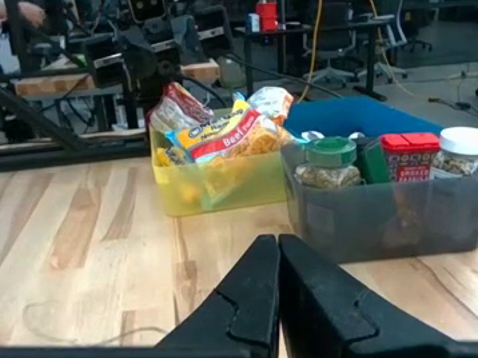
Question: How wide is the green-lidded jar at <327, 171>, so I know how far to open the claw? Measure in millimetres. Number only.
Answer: 54

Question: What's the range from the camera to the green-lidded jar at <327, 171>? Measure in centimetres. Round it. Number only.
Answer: 38

